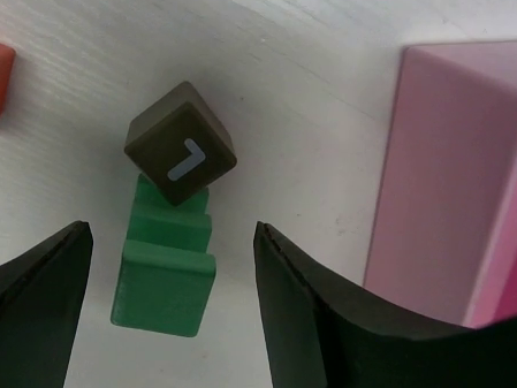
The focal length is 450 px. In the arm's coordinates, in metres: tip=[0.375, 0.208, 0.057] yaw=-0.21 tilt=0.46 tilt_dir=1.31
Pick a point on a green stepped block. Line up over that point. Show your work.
Green stepped block: at (166, 271)
Where the gripper would land: (172, 233)
Offset right in the picture ≈ -0.002 m
Offset up in the picture ≈ -0.006 m
Picture right, in the arm's axes = (cos(yaw), sin(yaw)) = (cos(-0.21), sin(-0.21)) = (0.978, -0.208)
Picture up, in the arm's axes = (-sin(yaw), cos(yaw)) = (0.208, 0.978)
Move = offset right × picture right + offset up × picture up = -0.002 × (0.978, -0.208) + (-0.006) × (0.208, 0.978) = (-0.003, -0.005) m
Goal = tip + move = (0.375, 0.208) + (-0.003, -0.005) = (0.372, 0.203) m
Distance to move = √((-0.003)² + (-0.005)²) = 0.006 m
Lined up before the move (within 0.02 m)? 0.006 < 0.02, so yes
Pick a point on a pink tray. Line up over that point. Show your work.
Pink tray: at (465, 244)
Where the gripper would land: (172, 233)
Offset right in the picture ≈ 0.088 m
Offset up in the picture ≈ 0.005 m (as if seen from straight overhead; perspective puts the point's pixel below the landing spot)
Picture right, in the arm's axes = (cos(yaw), sin(yaw)) = (cos(-0.21), sin(-0.21)) = (0.978, -0.208)
Picture up, in the arm's axes = (-sin(yaw), cos(yaw)) = (0.208, 0.978)
Move = offset right × picture right + offset up × picture up = 0.088 × (0.978, -0.208) + 0.005 × (0.208, 0.978) = (0.087, -0.013) m
Goal = tip + move = (0.375, 0.208) + (0.087, -0.013) = (0.462, 0.195) m
Distance to move = √(0.087² + (-0.013)²) = 0.088 m
Lined up before the move (within 0.02 m)? 0.088 ≥ 0.02, so no
